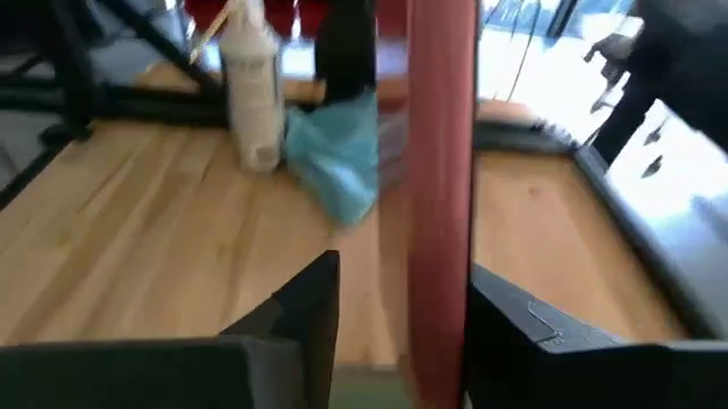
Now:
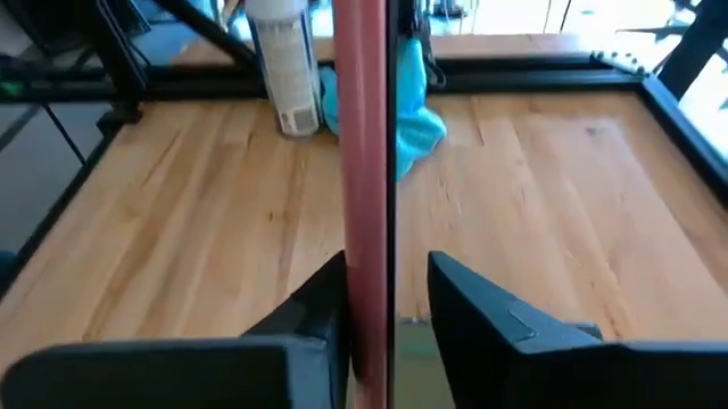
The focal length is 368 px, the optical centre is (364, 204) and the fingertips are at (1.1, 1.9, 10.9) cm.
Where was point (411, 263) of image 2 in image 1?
[358, 308]
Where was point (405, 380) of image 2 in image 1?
out of view
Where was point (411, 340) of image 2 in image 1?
[353, 388]
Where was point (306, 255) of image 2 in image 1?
[251, 295]
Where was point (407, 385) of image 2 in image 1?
out of view
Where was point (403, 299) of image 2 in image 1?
[346, 343]
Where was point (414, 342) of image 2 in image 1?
[356, 391]
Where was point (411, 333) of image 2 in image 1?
[353, 381]
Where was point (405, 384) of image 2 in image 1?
out of view
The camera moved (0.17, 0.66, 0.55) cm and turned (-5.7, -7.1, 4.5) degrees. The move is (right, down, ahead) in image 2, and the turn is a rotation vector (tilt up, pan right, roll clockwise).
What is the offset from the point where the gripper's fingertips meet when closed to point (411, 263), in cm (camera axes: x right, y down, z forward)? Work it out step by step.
Match in image 1: (358, 308)
Lens distortion: small
With the camera's turn undone = (358, 308) rotated by (5.7, 7.1, -4.5) degrees = (410, 268)
Disparity in y = 268 − 263 = 5 px, too small to triangulate
Estimated depth ≈ 35.8 cm
Right of the camera = (x − centre x) × depth / focal length = (411 − 364) × 35.8 / 368 = 4.6 cm
Down from the camera = (y − centre y) × depth / focal length = (263 − 204) × 35.8 / 368 = 5.7 cm
Offset = (right, down, depth) − fingertips = (4.6, 5.7, 35.8) − (1.1, 1.9, 10.9) = (3.5, 3.8, 24.9) cm
Between the fingers? no
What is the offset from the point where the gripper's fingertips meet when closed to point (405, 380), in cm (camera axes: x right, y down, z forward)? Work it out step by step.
Match in image 1: out of view, so can't triangulate
Estimated depth ≈ 26.3 cm
Right of the camera = (x − centre x) × depth / focal length = (405 − 364) × 26.3 / 368 = 2.9 cm
Down from the camera = (y − centre y) × depth / focal length = (380 − 204) × 26.3 / 368 = 12.6 cm
Offset = (right, down, depth) − fingertips = (2.9, 12.6, 26.3) − (1.1, 1.9, 10.9) = (1.8, 10.7, 15.4) cm
Between the fingers? no
